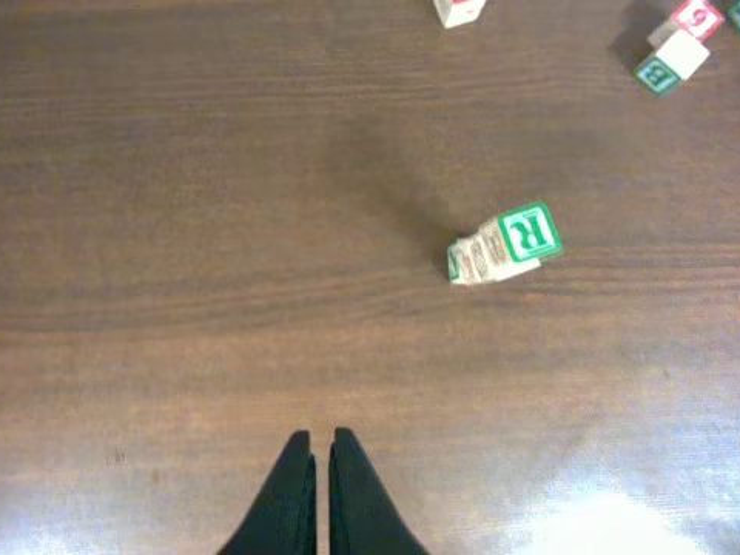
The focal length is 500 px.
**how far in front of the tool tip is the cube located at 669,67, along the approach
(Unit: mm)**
355

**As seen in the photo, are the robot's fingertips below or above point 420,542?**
above

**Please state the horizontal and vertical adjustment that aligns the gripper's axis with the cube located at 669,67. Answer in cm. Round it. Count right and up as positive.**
(27, 5)

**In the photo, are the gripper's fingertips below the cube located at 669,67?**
yes

